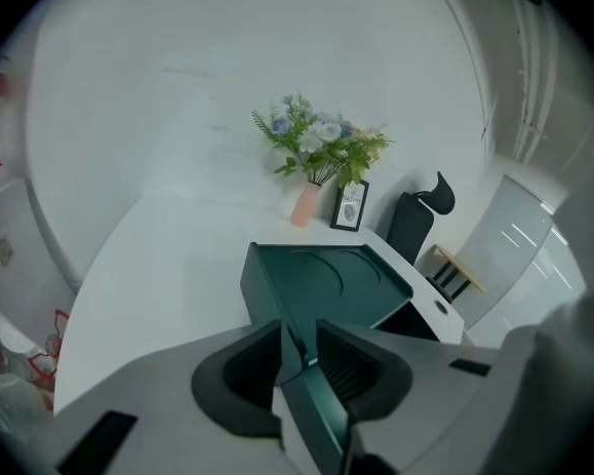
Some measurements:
| the surface at (249, 184) vs the surface at (382, 175) closest | surface at (249, 184) |
| 3D distance between the surface at (382, 175) and the surface at (430, 210) (mm) | 525 |
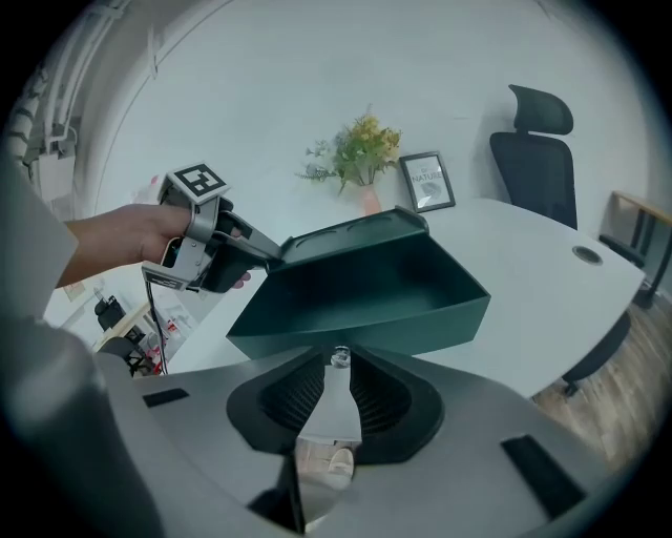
| the surface at (457, 310) vs the surface at (383, 124) closest | surface at (457, 310) |
| 3D distance between the surface at (383, 124) and the surface at (397, 157) (mm) | 161 |
